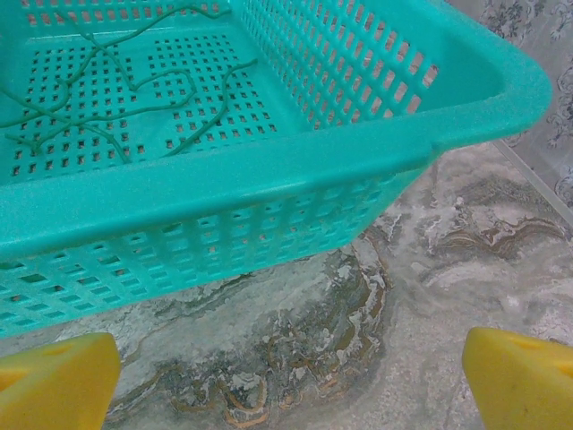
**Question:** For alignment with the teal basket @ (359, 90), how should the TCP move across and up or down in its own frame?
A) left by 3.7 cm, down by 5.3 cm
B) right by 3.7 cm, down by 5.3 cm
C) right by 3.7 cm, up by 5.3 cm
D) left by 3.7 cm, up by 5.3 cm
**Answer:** C

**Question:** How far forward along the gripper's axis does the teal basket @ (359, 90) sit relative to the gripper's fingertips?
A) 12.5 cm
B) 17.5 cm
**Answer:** A

